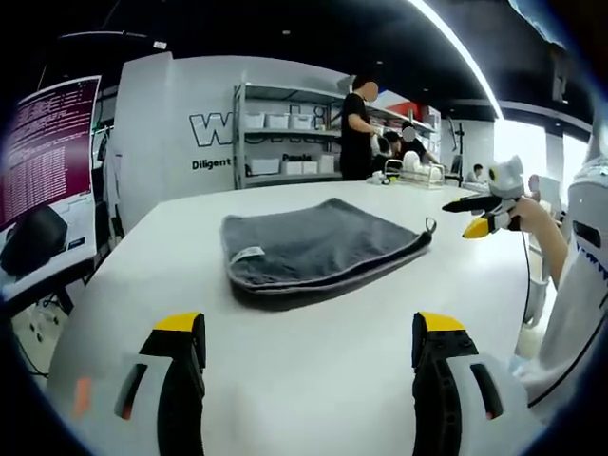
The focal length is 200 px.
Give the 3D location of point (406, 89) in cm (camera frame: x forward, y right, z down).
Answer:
(331.0, 220.8, -308.0)

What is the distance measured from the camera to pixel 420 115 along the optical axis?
13.672 feet

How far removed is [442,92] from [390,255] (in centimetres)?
519.6

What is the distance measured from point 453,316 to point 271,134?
9.566 ft

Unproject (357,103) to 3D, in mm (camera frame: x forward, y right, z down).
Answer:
(1378, 410, -1015)

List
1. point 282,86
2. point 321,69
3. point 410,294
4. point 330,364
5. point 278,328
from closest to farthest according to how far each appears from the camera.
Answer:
1. point 330,364
2. point 278,328
3. point 410,294
4. point 282,86
5. point 321,69

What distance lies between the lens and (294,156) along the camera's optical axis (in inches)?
114.67

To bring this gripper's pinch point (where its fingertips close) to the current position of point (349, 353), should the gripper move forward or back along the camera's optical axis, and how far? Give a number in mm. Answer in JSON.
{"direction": "forward", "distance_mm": 31}

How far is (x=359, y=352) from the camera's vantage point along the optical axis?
15.5 cm

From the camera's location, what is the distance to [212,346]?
156 millimetres

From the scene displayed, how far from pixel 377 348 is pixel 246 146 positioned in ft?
9.182

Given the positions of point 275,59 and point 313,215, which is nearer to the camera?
point 313,215

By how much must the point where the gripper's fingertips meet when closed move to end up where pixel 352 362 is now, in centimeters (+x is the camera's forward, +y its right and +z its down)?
(2.1, 4.3, 6.8)

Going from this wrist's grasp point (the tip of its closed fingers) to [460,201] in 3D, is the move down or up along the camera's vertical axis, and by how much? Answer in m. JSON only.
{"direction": "up", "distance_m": 0.105}

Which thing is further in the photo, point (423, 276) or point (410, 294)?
point (423, 276)

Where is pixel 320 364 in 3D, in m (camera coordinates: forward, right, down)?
(0.146, 0.012, 0.119)

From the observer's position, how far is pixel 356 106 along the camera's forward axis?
137.7 centimetres

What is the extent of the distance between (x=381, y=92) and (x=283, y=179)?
10.369 ft

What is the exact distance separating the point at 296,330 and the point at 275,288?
55 millimetres

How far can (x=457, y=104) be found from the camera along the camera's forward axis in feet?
11.504

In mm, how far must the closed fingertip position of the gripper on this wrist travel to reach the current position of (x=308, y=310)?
100

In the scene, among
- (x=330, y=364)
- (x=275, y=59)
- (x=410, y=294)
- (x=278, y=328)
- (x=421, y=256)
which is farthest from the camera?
(x=275, y=59)

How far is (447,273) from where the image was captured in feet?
0.870

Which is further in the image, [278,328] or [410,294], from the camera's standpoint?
[410,294]

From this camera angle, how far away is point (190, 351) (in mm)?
63

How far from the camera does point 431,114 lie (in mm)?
3968

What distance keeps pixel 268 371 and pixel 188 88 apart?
9.826ft
